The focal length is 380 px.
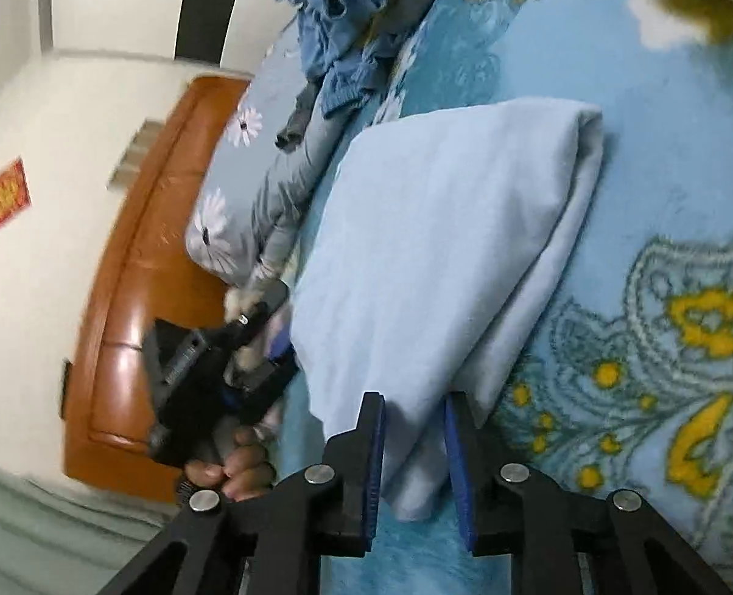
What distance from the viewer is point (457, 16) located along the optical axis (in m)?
0.223

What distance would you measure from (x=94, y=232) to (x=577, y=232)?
1.591m

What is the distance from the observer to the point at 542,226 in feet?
0.335

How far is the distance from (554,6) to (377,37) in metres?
0.303

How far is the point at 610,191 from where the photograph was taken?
87 mm

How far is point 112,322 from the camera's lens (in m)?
0.959

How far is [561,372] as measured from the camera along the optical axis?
96mm

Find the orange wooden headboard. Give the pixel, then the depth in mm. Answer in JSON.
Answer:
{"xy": [130, 278], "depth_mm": 1025}

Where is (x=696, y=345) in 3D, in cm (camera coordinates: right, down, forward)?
(7.2, 1.0, 5.8)

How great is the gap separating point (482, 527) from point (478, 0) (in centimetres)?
29.3

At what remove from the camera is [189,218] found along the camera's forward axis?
114.1 centimetres

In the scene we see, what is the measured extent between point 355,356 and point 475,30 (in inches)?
8.46

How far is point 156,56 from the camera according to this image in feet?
5.066

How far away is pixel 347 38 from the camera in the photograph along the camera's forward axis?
40.4 centimetres

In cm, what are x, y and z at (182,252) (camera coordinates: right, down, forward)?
(-59.0, -14.6, 109.0)

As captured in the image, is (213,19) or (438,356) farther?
(213,19)

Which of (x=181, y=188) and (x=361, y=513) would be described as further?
(x=181, y=188)
